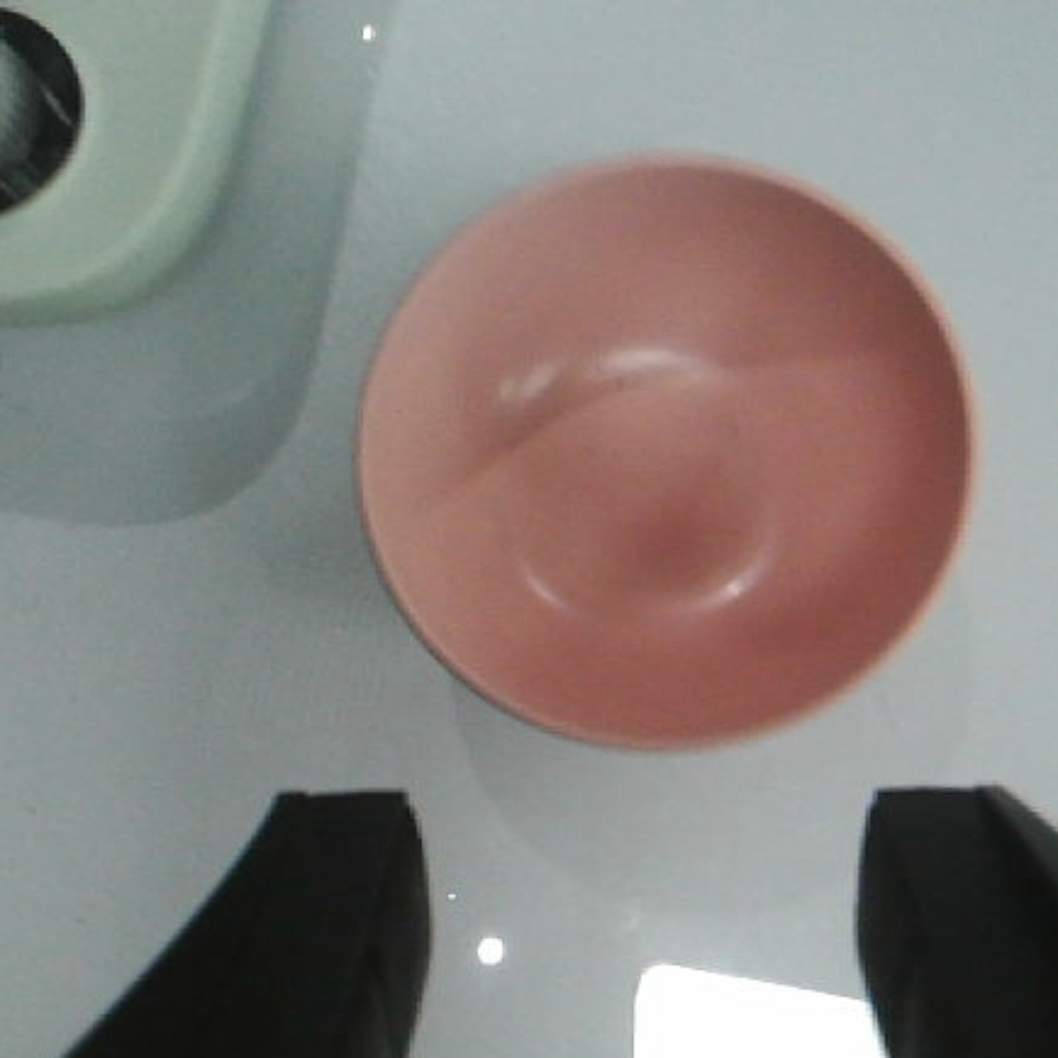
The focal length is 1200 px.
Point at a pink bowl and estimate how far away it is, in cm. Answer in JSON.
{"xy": [661, 444], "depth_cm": 30.6}
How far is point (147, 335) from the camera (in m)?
0.323
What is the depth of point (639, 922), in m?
0.307
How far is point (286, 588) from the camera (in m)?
0.315
